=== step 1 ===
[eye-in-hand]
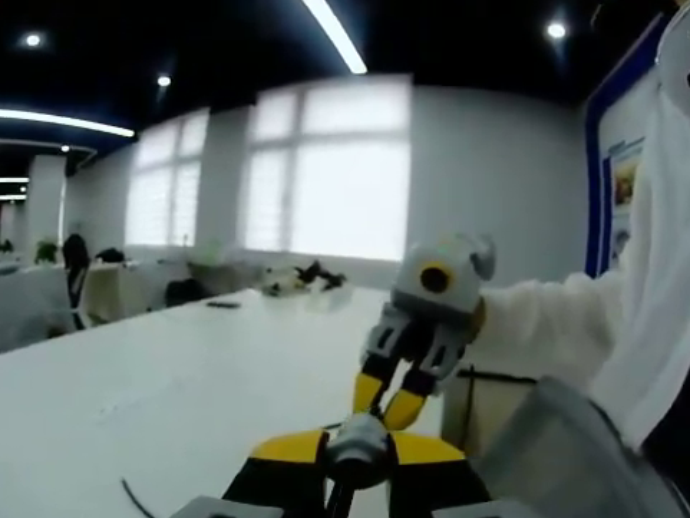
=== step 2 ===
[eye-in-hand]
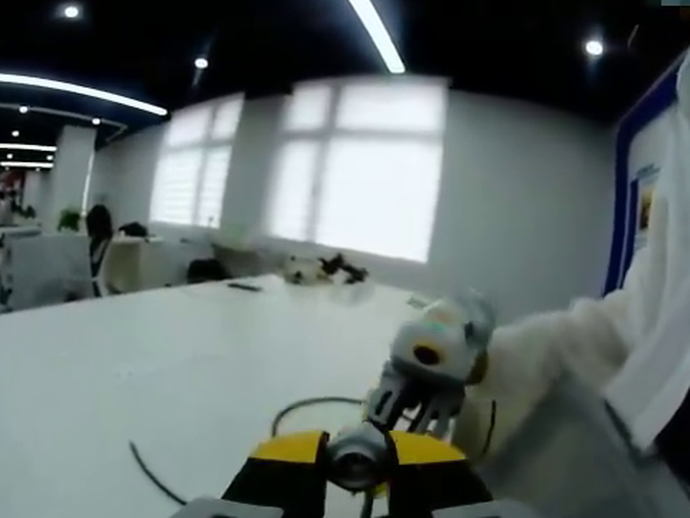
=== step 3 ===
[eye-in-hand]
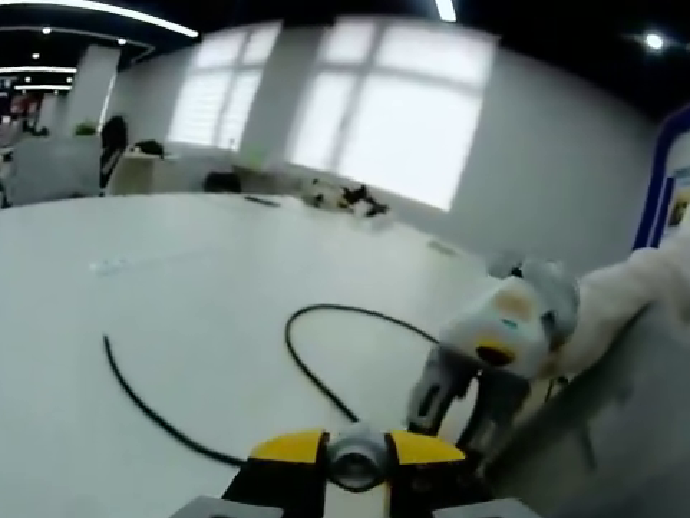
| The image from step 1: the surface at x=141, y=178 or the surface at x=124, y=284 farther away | the surface at x=141, y=178 |
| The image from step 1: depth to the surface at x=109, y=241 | 3.41 metres |
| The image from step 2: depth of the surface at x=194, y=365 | 0.58 metres |
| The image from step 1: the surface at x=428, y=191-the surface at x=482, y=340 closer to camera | the surface at x=482, y=340 |
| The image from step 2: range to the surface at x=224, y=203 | 2.99 metres |
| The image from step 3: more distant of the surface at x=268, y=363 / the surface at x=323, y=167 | the surface at x=323, y=167 |
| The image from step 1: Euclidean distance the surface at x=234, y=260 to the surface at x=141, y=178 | 1.98 metres |
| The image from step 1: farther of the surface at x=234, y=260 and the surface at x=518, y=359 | the surface at x=234, y=260 |
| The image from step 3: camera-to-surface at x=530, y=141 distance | 1.84 metres |
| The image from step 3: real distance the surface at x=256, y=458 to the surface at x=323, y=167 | 2.60 metres |
